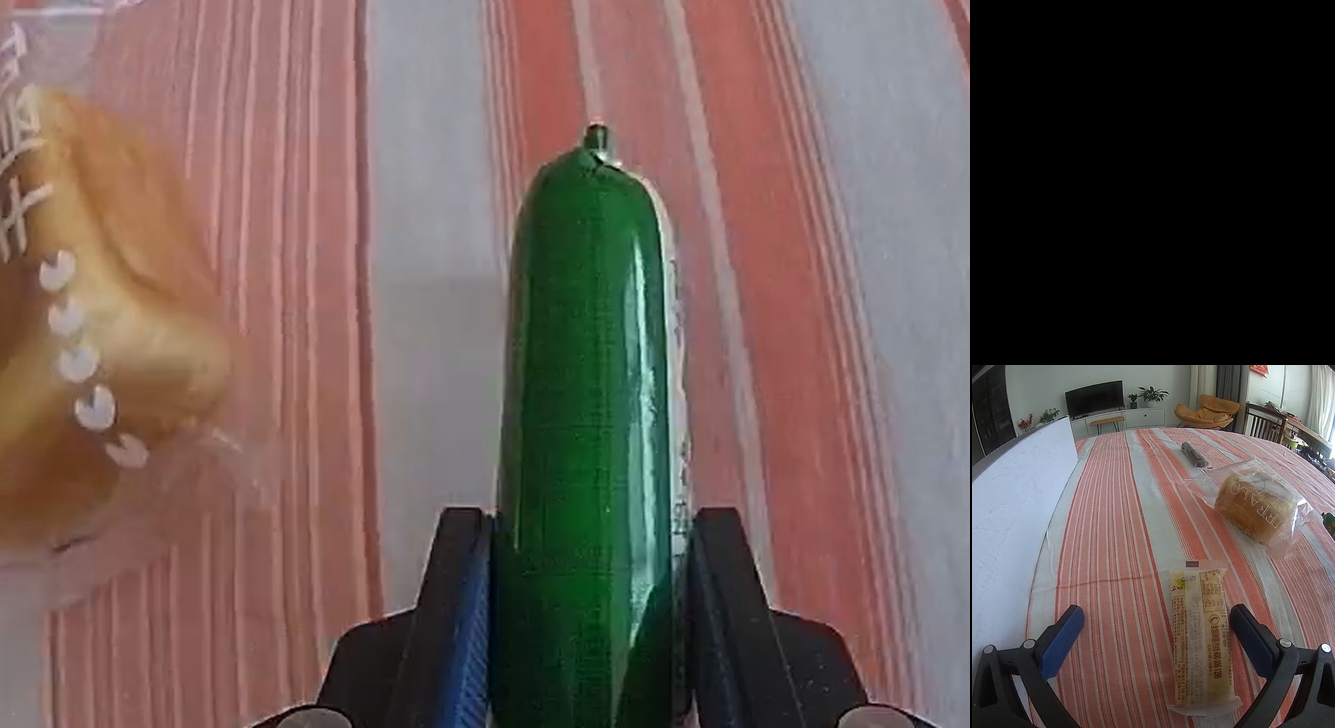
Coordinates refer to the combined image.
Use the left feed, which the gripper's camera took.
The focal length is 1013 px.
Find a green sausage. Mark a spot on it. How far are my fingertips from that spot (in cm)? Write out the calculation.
Where the fingertips would meet: at (583, 559), depth ≈ 12.9 cm
Green sausage: at (593, 507), depth ≈ 10.3 cm
Ahead = object depth - fingertip depth = 10.3 - 12.9 = -2.6 cm
Right of the fingertips ≈ 0.1 cm
Down from the fingertips ≈ -1.3 cm
Total distance = √(ahead² + right² + down²) = √((-2.6)² + 0.1² + (-1.3)²) = 2.9 cm
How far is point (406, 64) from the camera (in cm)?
19.2
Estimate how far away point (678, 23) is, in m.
0.173
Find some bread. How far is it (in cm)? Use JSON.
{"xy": [36, 328], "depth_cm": 14.4}
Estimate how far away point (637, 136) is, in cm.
16.8
